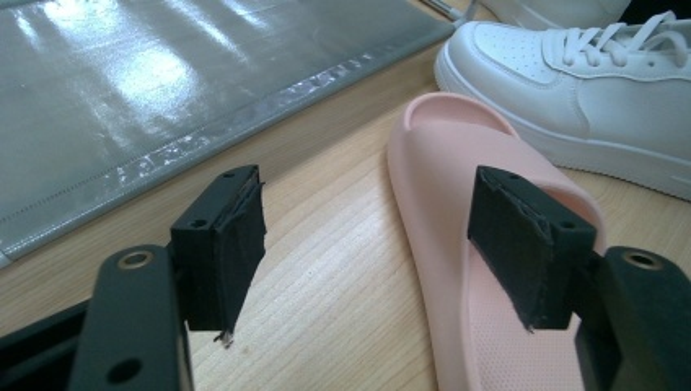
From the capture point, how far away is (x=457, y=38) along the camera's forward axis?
291 millimetres

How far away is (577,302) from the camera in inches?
2.92

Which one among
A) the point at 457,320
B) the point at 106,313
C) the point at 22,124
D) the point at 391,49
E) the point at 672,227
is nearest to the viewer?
the point at 106,313

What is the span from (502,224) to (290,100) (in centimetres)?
23.6

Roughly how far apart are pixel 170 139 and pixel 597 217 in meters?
0.27

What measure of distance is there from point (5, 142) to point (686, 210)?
0.51m

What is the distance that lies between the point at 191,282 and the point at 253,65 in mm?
275

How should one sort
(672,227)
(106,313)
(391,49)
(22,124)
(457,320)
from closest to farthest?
(106,313) → (457,320) → (22,124) → (672,227) → (391,49)

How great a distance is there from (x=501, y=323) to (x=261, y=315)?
130 millimetres

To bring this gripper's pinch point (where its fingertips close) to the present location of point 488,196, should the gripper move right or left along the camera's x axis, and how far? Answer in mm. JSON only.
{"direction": "right", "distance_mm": 35}

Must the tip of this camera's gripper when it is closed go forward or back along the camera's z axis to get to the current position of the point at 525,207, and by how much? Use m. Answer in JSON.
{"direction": "back", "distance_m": 0.024}

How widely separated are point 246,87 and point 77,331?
0.26m

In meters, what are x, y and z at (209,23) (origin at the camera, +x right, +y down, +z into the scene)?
(-0.131, -0.166, 0.339)

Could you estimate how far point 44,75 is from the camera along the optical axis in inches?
10.77

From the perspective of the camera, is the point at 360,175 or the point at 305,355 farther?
the point at 360,175

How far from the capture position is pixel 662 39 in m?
0.25

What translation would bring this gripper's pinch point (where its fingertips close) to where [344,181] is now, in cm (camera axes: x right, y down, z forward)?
(-0.5, -0.6, 14.9)

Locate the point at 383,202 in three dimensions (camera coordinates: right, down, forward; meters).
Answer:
(0.027, 0.005, 0.251)

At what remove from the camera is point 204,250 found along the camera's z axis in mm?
75

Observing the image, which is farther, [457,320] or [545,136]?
[545,136]

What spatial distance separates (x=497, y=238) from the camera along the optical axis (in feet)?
0.31

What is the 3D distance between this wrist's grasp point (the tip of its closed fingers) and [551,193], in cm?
11.4

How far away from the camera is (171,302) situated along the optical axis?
0.06 meters

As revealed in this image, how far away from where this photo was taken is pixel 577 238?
0.07 metres

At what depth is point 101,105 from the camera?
0.26 meters

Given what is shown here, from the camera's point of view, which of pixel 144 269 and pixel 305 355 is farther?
pixel 305 355

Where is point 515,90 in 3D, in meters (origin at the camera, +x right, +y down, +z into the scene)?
(0.131, -0.081, 0.270)
